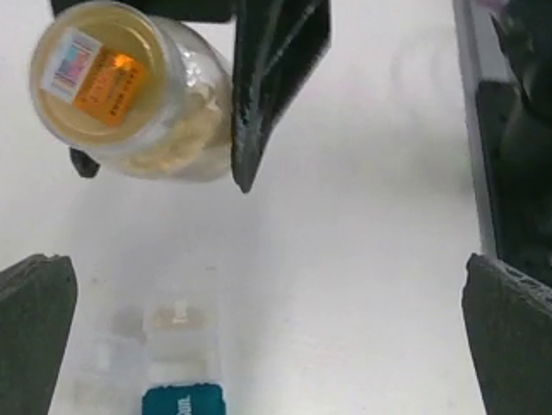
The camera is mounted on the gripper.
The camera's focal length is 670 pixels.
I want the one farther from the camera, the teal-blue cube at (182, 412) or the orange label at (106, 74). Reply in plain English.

The teal-blue cube is deeper.

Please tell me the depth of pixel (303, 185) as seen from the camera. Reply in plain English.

Its depth is about 46.3 cm.

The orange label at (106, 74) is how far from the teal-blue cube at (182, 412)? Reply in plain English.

Approximately 20.5 cm.

